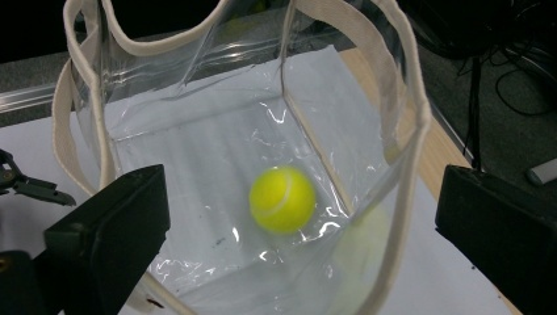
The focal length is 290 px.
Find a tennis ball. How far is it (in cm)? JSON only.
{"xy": [281, 193], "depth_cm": 31.2}
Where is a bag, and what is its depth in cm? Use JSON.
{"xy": [283, 85], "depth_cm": 38.6}
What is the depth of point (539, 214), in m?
0.063
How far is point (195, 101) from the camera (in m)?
0.388
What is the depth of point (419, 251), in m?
0.329
